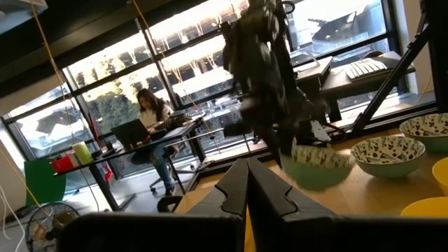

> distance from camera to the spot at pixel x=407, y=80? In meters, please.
The depth is 2.63 m.
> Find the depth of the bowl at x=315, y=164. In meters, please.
Roughly 0.34 m from the viewpoint.
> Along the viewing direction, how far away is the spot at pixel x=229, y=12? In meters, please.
Maybe 2.90 m.
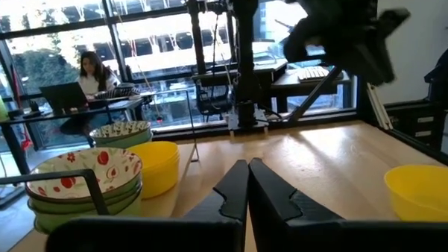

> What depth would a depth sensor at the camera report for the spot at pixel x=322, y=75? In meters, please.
About 1.12 m.
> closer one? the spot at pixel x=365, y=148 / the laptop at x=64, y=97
The spot at pixel x=365, y=148 is nearer.
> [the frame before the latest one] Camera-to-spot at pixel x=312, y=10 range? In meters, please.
2.83 m or so.
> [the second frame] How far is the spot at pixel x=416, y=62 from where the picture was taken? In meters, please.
It's 2.38 m away.
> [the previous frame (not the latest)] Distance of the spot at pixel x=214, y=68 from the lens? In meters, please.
Its depth is about 3.11 m.
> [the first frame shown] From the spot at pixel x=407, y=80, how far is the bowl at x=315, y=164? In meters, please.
It's about 3.10 m.
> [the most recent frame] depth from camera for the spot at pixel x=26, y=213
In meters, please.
The depth is 1.97 m.
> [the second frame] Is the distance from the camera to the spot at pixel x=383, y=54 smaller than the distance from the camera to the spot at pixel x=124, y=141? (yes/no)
Yes.
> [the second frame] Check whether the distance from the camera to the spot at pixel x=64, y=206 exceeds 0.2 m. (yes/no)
Yes.
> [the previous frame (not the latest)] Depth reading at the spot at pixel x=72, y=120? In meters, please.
Somewhere near 3.50 m.
